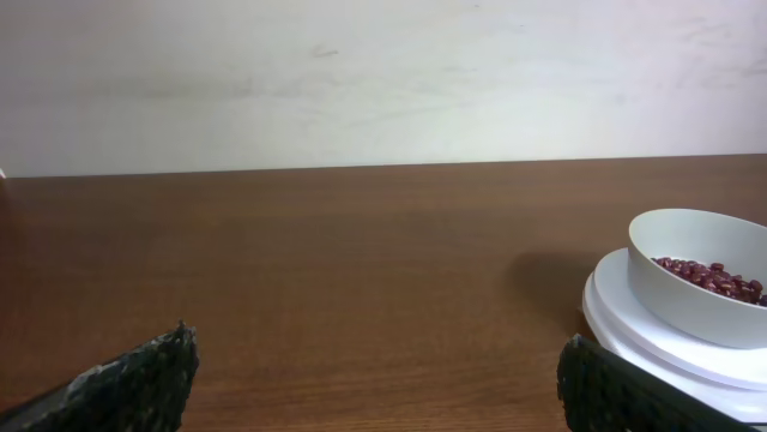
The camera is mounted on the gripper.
**What's nearer the fingertips, the white digital scale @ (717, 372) or the round white bowl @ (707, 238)? Tell me briefly.**
The answer is the white digital scale.

